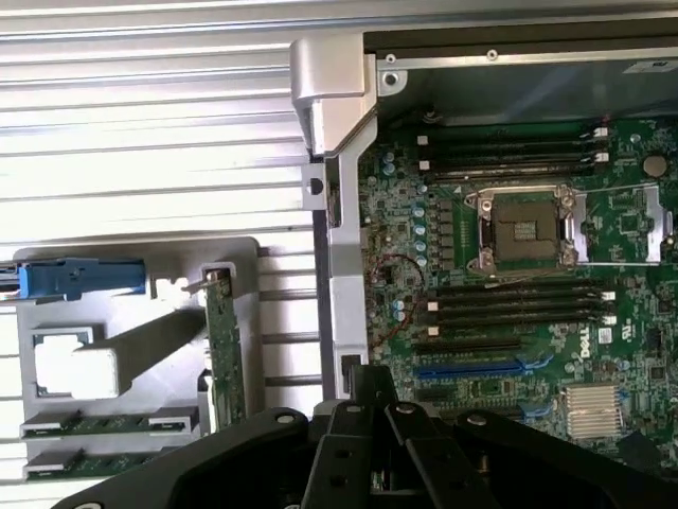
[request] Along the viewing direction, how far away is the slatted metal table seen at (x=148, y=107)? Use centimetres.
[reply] Depth: 37.4 cm.
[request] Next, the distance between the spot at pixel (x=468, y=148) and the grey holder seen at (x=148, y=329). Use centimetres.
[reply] Around 29.0 cm, point to point.
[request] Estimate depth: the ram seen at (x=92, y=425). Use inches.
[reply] Maybe 14.2 in.
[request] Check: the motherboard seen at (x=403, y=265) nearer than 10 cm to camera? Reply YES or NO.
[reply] NO
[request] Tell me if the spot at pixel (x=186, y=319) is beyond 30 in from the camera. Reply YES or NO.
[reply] NO
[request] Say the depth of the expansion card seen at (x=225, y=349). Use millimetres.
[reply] Roughly 322 mm.
